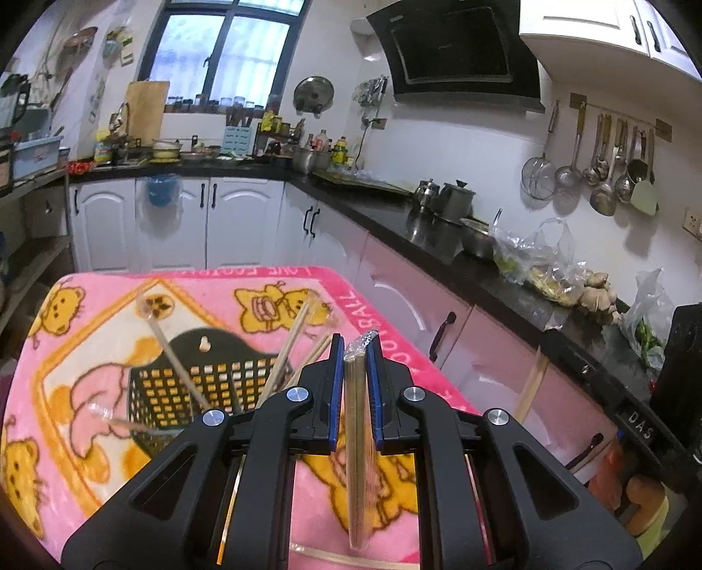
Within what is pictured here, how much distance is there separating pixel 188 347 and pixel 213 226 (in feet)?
4.18

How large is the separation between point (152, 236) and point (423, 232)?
132.4 cm

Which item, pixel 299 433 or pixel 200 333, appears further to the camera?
pixel 200 333

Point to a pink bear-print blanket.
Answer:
(88, 333)

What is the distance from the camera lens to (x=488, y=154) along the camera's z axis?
3.136 feet

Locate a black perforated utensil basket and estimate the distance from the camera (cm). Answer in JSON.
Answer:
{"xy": [207, 358], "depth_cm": 23.5}

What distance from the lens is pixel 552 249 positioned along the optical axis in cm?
47.3

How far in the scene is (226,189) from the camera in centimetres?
124.1

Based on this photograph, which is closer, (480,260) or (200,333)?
(200,333)

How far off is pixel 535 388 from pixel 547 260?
0.47 m

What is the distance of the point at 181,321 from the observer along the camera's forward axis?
43.6cm

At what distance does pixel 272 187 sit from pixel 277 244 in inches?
12.97

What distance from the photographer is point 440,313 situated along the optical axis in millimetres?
562

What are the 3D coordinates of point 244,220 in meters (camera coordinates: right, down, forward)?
(-0.581, -0.320, 1.370)

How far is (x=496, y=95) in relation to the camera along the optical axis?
78.1 cm

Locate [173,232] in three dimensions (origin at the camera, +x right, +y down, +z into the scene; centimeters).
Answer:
(-93.9, -24.9, 119.9)

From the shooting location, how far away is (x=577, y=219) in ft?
2.20

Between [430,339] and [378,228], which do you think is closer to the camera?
[430,339]

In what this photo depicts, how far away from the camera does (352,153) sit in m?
1.69
